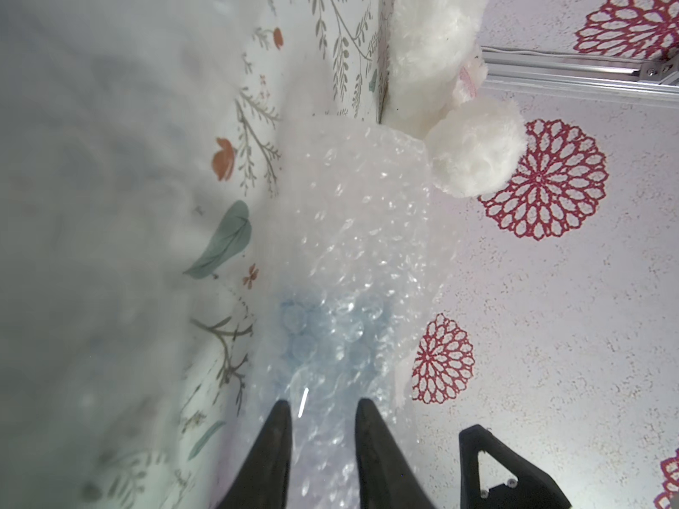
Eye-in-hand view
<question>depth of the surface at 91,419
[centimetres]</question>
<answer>5.9cm</answer>
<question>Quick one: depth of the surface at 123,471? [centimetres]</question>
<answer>6.9cm</answer>
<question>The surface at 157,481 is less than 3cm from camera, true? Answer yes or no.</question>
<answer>no</answer>
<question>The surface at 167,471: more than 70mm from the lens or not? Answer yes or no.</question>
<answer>yes</answer>
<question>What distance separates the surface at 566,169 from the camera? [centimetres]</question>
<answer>52.7cm</answer>
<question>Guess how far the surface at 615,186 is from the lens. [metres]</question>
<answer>0.511m</answer>
